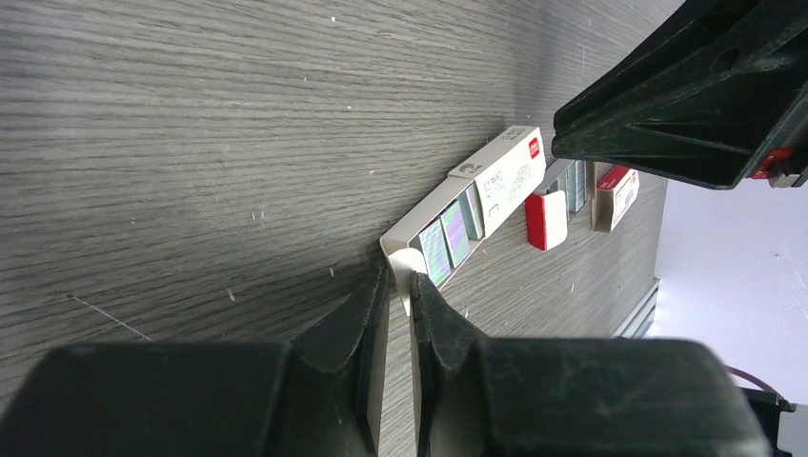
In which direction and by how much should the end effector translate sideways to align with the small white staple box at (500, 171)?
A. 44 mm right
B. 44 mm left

A. 44 mm right

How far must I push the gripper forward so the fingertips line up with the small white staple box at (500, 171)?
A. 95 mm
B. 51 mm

B. 51 mm

